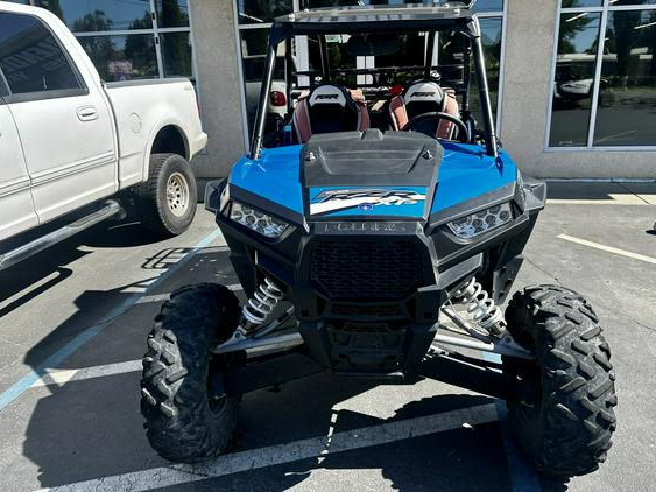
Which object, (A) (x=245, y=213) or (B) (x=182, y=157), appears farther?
(B) (x=182, y=157)

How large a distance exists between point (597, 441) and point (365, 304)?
1.19 meters

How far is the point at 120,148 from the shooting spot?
17.7ft

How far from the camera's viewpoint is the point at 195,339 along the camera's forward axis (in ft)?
8.31

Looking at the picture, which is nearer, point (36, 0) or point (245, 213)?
point (245, 213)

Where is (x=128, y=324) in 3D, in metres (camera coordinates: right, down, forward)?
(-1.66, 0.66, 4.38)

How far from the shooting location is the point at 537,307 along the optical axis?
8.17ft

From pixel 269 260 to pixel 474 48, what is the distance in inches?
65.7

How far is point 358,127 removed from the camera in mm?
3654

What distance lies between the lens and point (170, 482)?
273 centimetres

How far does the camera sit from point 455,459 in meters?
2.79

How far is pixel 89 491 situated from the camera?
271cm

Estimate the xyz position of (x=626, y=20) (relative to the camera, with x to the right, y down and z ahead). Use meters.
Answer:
(4.90, -3.70, 8.41)

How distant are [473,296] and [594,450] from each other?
0.85 metres

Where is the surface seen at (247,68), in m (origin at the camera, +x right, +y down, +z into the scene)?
(-1.42, -3.14, 9.21)

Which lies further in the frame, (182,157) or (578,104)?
(578,104)

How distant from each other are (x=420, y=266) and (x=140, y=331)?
115 inches

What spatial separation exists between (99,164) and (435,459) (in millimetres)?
4121

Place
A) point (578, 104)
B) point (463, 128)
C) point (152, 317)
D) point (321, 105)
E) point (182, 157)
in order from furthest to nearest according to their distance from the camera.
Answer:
point (578, 104) → point (182, 157) → point (152, 317) → point (321, 105) → point (463, 128)

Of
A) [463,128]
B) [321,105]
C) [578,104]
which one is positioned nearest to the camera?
[463,128]

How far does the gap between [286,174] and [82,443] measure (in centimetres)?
198

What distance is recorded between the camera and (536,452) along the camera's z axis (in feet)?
8.07

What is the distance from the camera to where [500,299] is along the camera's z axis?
8.98 ft
